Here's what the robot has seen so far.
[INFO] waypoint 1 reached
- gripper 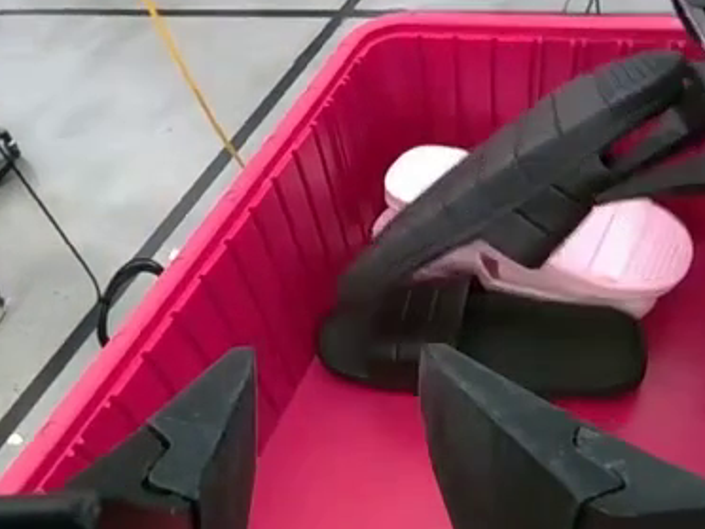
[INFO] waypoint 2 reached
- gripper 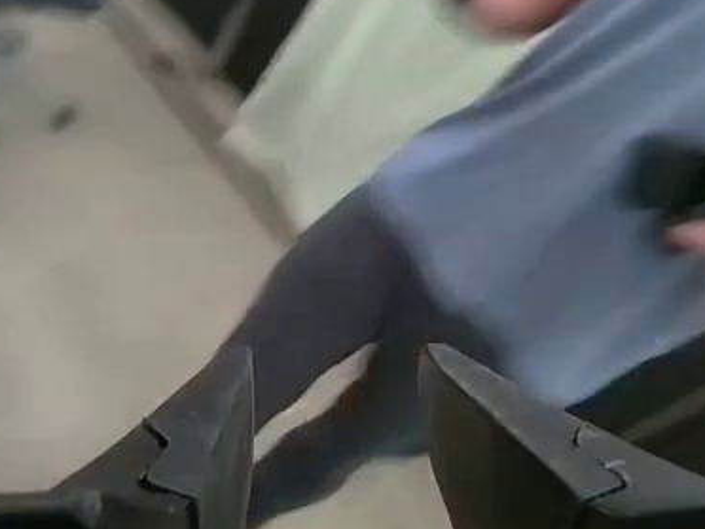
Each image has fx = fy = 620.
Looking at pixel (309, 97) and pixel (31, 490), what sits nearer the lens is pixel (31, 490).
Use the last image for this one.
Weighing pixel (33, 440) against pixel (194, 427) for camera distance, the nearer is pixel (194, 427).
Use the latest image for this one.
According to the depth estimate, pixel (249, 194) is 95.9 inches from the camera.
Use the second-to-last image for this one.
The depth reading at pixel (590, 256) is 19.9 inches.
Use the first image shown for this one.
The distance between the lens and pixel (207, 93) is 103.5 inches.
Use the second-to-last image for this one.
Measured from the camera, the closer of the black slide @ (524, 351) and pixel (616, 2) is the black slide @ (524, 351).
